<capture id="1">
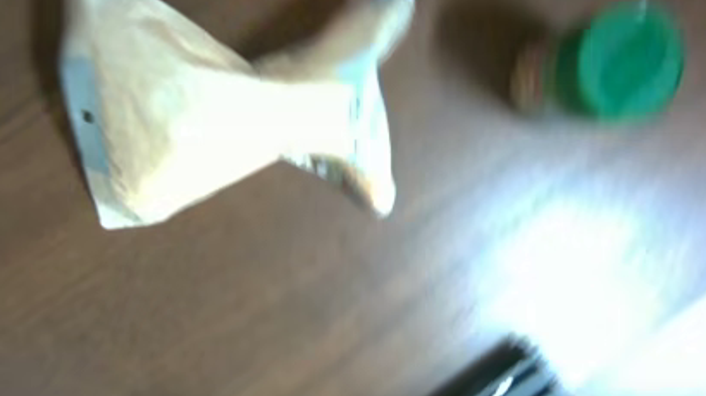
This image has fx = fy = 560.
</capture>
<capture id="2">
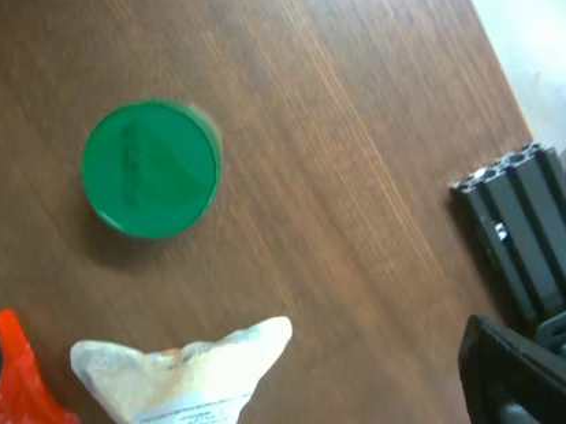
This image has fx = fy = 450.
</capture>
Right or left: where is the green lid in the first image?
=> right
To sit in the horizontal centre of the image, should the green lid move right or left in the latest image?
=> right
